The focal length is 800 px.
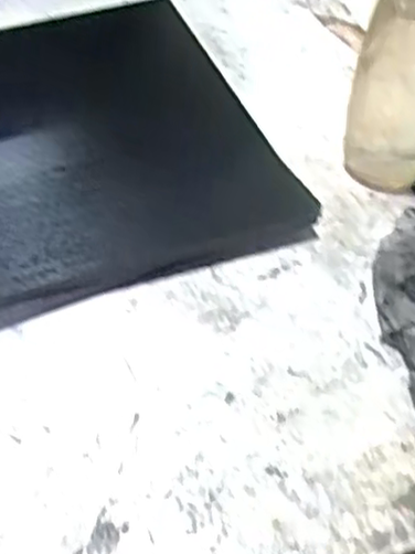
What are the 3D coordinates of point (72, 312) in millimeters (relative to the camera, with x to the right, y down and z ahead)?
(-104, 28, 605)

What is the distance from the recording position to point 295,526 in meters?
0.493

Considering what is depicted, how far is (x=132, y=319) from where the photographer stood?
0.610 m

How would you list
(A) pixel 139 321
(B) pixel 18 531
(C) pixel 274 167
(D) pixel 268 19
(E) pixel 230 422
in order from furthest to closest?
(D) pixel 268 19
(C) pixel 274 167
(A) pixel 139 321
(E) pixel 230 422
(B) pixel 18 531

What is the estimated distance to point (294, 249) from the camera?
658 mm

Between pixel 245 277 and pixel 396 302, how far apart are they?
0.121 metres

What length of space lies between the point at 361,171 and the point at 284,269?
149 mm

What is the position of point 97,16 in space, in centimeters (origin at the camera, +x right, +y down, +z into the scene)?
(-13.9, -33.0, 99.5)

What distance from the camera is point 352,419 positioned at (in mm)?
550

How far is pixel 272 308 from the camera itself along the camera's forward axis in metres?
0.623

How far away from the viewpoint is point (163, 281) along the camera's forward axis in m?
0.629

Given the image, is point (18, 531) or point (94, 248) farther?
point (94, 248)

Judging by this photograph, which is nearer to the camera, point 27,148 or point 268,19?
point 27,148

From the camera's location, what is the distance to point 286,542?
1.598 ft

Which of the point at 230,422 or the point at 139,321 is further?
the point at 139,321

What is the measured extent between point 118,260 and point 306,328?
0.156m

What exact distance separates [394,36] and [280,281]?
0.206m

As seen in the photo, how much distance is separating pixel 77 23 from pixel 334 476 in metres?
0.695

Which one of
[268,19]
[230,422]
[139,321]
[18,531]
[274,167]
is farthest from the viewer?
[268,19]

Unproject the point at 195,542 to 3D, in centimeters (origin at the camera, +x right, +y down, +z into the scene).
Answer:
(-0.7, 16.1, 48.6)

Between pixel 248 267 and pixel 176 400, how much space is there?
0.144 metres

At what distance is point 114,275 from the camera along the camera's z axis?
2.057 ft

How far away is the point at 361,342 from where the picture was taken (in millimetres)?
597
